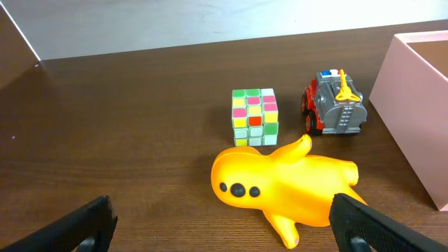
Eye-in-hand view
The distance from the gripper fingertips to the colourful puzzle cube is what?
Answer: 208 mm
How far forward along the tool axis does the box seen at (409, 92) sit relative to the gripper's fingertips?
Answer: 179 mm
Relative to the hand, does the box seen at (409, 92) fall on the left or right?
Answer: right
